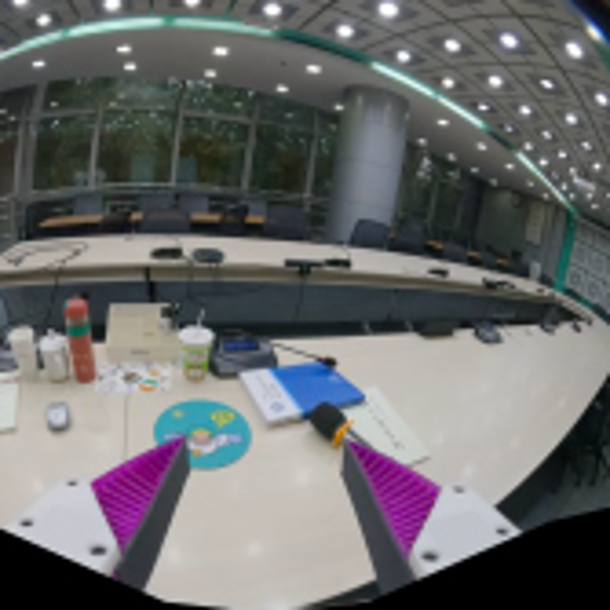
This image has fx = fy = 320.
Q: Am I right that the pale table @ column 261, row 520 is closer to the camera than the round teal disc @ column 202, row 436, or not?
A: Yes
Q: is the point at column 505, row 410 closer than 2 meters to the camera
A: Yes
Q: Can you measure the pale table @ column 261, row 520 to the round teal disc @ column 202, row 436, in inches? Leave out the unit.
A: 9.5
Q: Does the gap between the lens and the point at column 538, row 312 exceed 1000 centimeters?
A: No
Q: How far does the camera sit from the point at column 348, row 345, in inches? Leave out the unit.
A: 47.4
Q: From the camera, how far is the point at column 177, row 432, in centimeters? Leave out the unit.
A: 62.4
